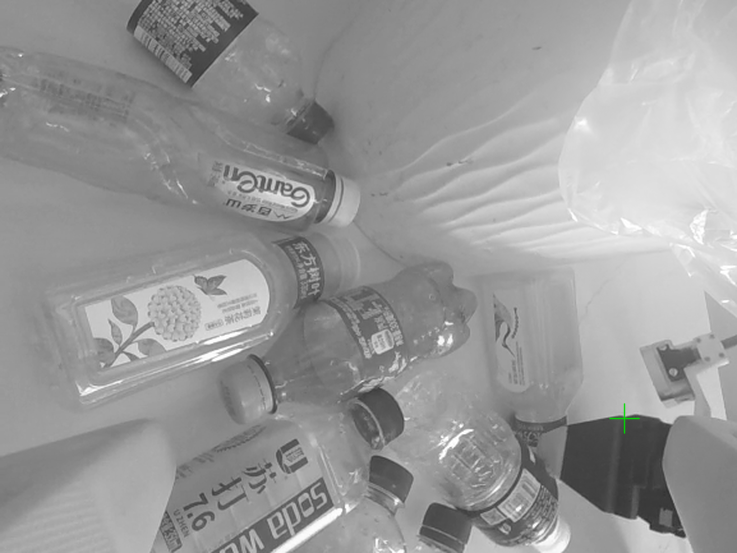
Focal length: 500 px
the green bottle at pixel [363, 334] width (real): 5.3 cm
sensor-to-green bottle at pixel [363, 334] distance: 26.8 cm
